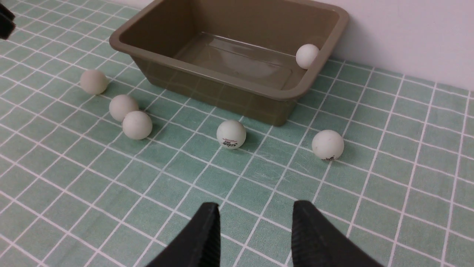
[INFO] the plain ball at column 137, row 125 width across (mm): 40
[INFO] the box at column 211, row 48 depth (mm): 631
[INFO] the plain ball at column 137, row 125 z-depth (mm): 464
